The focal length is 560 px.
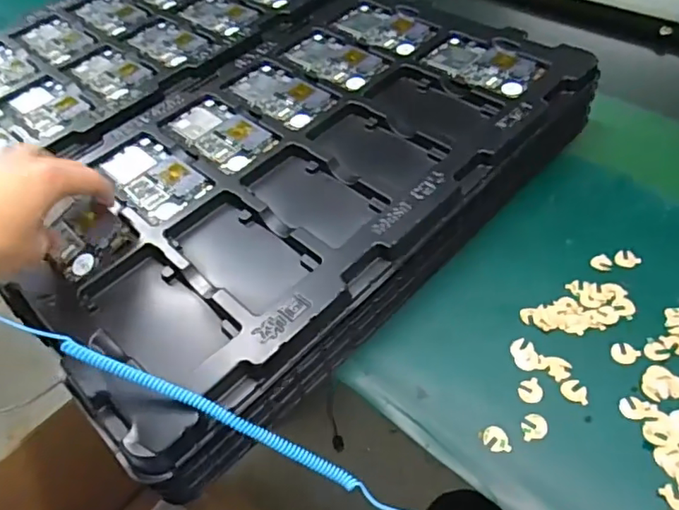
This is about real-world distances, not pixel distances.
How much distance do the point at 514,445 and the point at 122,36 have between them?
0.670 meters

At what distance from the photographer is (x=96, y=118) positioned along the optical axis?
594 mm

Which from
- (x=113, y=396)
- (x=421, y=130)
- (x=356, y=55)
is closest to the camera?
(x=113, y=396)

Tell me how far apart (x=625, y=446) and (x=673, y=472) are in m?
0.032

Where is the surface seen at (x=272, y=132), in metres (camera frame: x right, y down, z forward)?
(-0.066, -0.122, 0.553)

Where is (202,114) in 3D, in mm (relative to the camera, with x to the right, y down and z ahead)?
(-146, -149, 590)

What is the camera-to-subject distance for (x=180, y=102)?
0.604 metres

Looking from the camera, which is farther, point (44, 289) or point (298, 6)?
point (298, 6)

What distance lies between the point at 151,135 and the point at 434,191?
0.989 feet

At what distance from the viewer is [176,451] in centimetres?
36.0

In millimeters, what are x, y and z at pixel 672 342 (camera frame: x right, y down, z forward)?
(264, 70, 441)

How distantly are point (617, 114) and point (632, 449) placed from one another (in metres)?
0.396

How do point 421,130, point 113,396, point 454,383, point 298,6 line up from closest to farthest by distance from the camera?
point 113,396, point 454,383, point 421,130, point 298,6

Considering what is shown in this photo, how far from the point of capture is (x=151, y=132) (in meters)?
0.578

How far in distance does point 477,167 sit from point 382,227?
111 mm

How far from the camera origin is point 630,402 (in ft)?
1.360

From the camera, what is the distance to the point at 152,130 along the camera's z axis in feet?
1.901

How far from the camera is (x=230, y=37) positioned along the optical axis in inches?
26.65

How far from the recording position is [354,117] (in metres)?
0.566

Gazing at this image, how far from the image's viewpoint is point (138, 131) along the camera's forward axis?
0.581 metres

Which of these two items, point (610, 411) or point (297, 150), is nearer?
point (610, 411)

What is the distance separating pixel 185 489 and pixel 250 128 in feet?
1.110

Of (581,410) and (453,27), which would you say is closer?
(581,410)
